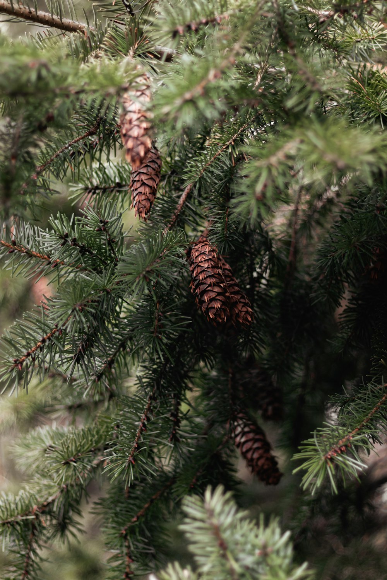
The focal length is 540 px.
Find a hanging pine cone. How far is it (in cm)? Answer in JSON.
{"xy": [136, 123], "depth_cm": 38.2}
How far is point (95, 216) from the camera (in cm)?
47.1
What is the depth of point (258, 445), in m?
0.569
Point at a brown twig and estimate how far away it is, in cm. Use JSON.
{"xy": [202, 171], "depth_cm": 48.8}
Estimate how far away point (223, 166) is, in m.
0.487
